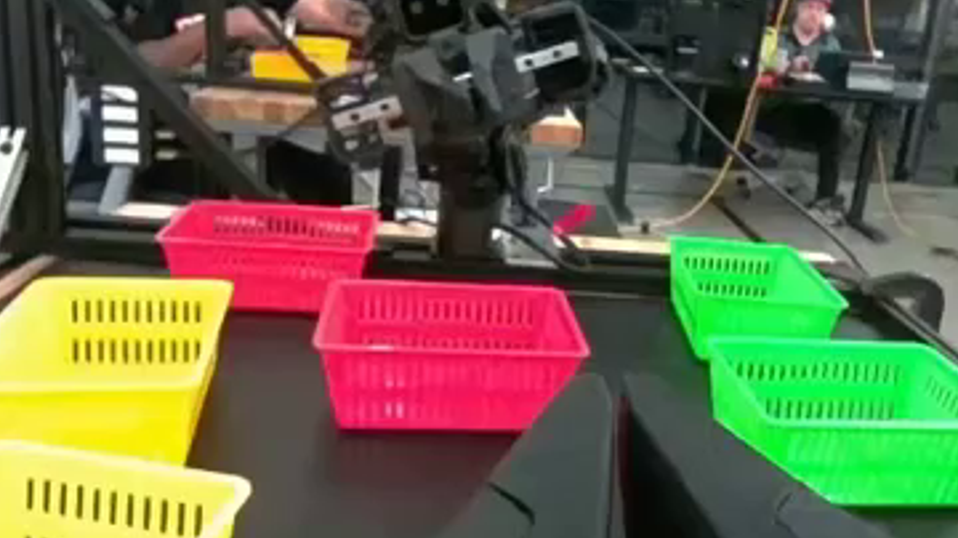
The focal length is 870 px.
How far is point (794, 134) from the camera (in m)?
4.68
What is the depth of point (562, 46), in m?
0.57
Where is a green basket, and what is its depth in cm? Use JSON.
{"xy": [892, 430], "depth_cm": 43.6}
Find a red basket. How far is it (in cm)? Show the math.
Location: (451, 355)
Edge pixels: (320, 352), (580, 361)
Size in the image = sqrt((580 - 320)^2 + (361 - 352)^2) = 260 px
Actual size ≈ 14.5 cm
Depth = focal length * actual size / size in the image = 870 * 14.5 / 260 = 48.5 cm
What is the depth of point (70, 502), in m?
0.34
